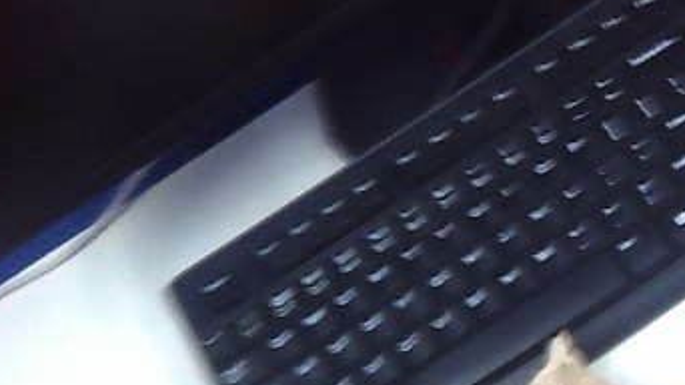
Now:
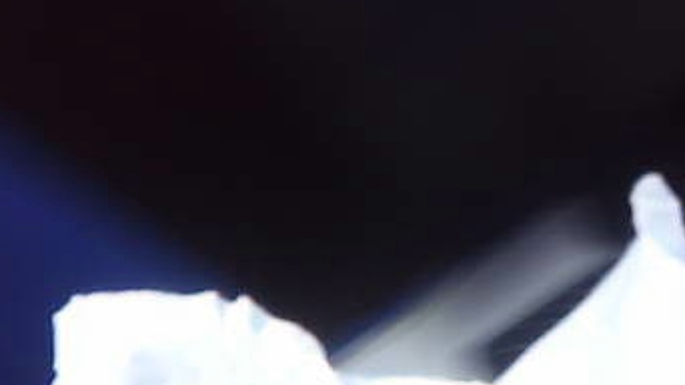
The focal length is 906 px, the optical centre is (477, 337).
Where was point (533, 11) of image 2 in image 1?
out of view
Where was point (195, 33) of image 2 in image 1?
out of view
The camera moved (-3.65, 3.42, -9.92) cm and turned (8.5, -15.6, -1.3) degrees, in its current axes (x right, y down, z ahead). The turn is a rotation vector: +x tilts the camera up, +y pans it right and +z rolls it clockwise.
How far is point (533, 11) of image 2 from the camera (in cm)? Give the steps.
Match in image 1: out of view, so can't triangulate
Depth by eye ≈ 38.9 cm
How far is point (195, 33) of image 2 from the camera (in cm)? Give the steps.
Match in image 1: out of view, so can't triangulate
Depth by eye ≈ 34.3 cm
